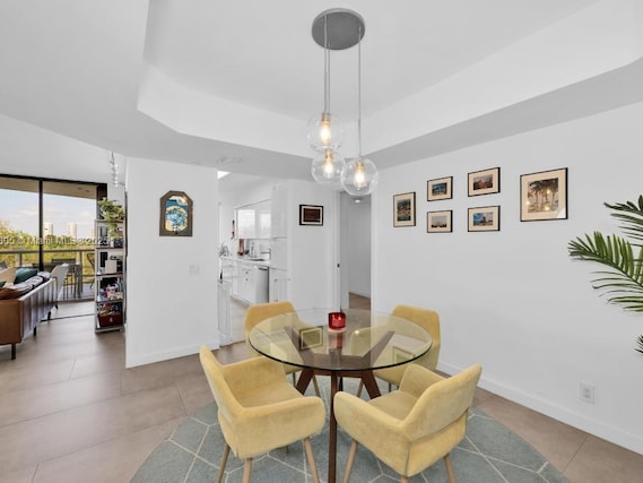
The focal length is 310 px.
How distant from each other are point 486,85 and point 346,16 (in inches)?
44.1

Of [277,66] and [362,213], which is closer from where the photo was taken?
[277,66]

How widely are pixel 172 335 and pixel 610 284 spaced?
13.2 ft

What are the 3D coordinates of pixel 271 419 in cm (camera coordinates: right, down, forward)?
(-22, 80, 138)

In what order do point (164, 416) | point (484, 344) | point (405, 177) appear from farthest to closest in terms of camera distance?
point (405, 177) > point (484, 344) > point (164, 416)

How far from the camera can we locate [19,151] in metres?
4.58

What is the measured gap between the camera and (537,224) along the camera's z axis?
2.47 m

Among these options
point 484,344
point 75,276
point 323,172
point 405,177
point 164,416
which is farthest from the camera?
point 75,276

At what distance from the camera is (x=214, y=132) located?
2.74 meters

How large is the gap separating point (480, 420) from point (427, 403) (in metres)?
1.49

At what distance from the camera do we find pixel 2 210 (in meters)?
5.88

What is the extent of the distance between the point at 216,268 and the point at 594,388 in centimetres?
374

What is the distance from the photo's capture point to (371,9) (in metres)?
1.69

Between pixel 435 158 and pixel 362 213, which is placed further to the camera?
pixel 362 213

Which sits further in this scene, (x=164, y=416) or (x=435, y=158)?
(x=435, y=158)

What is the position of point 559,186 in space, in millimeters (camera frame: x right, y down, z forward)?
(1820, -423, 2330)

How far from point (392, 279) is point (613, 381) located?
2.04 metres

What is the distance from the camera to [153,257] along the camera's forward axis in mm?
3458

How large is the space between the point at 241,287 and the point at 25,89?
16.4 ft

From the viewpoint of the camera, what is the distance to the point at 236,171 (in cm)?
392

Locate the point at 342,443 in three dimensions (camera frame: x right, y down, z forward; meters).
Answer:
(0.14, 1.35, 2.04)

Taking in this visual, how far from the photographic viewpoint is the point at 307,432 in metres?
1.50

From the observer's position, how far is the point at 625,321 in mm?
2051
